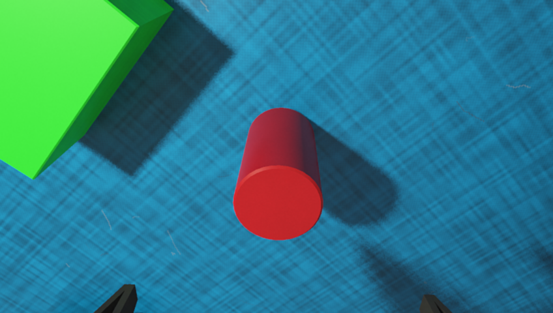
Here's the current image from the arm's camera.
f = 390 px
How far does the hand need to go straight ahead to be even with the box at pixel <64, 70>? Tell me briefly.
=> About 8.2 centimetres along the axis.
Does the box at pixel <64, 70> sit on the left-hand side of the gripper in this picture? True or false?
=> true
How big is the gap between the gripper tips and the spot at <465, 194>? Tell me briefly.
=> The gap is 18.9 centimetres.
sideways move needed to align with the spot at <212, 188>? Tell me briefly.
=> 4.6 centimetres to the left, more or less.
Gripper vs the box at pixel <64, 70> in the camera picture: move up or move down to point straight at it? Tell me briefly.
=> I'd say up.
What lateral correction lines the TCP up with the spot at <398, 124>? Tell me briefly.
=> 7.3 centimetres to the right.
